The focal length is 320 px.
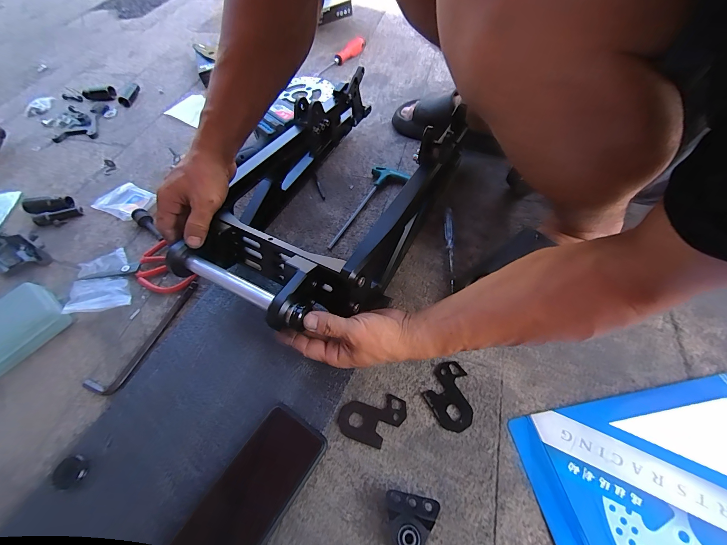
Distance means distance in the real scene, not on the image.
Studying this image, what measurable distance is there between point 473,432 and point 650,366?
22.7 centimetres

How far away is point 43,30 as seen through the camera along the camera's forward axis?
106.4 cm

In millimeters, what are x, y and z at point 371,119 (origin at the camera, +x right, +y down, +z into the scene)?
(16, -329, 681)

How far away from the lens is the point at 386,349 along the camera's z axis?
0.32m

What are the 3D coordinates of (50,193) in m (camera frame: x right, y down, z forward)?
(-0.596, -0.152, 0.607)

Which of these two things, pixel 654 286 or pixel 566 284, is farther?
pixel 566 284

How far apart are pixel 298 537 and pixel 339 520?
0.137ft

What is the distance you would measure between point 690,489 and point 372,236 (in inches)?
15.59

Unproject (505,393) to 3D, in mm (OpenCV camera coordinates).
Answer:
(165, 140, 368)

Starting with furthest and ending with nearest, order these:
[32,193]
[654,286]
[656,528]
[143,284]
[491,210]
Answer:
[32,193]
[491,210]
[143,284]
[656,528]
[654,286]

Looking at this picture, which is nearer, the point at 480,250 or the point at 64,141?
the point at 480,250

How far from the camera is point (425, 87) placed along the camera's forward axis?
74.5 cm

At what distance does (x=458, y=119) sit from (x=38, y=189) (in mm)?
795

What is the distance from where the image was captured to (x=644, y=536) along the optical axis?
0.29 m

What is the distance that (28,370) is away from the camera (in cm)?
41.5

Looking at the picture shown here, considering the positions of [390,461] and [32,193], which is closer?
[390,461]

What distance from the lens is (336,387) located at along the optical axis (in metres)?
0.38

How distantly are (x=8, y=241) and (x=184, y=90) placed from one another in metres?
0.52

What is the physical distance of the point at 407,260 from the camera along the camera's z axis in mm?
478

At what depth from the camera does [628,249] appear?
235mm

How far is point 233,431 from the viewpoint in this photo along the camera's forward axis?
0.36 m

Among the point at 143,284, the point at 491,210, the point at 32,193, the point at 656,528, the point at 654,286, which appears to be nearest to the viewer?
the point at 654,286

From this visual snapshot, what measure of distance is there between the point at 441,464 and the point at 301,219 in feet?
1.32
